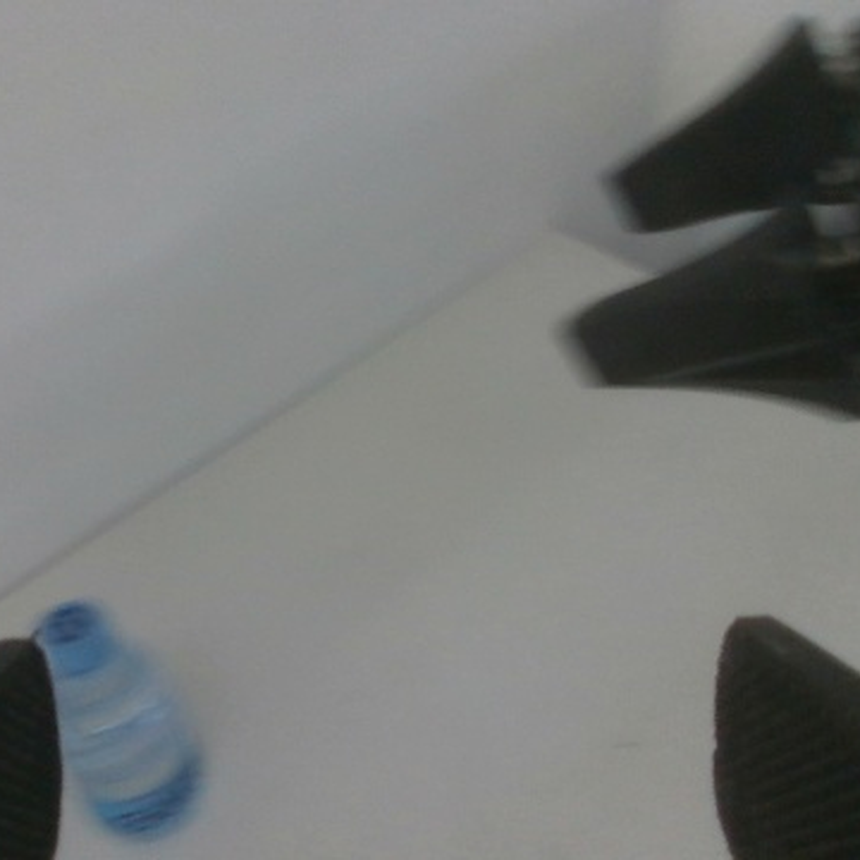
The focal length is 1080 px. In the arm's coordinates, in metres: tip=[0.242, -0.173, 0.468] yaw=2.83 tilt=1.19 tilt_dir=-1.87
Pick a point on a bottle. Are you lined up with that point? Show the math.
Bottle: at (118, 741)
Where the gripper would land if it went straight down: below the image
Error right in the image ≈ -0.136 m
Error up in the image ≈ 0.214 m
Image right, in the arm's axes = (cos(yaw), sin(yaw)) = (cos(2.83), sin(2.83)) = (-0.952, 0.307)
Image up, in the arm's axes = (-sin(yaw), cos(yaw)) = (-0.307, -0.952)
Move = error right × image right + error up × image up = -0.136 × (-0.952, 0.307) + 0.214 × (-0.307, -0.952) = (0.064, -0.245) m
Target = tip + move = (0.242, -0.173) + (0.064, -0.245) = (0.306, -0.418) m
Length of the move = √(0.064² + (-0.245)²) = 0.253 m
Lined up (within 0.02 m)? 0.253 ≥ 0.02, so no
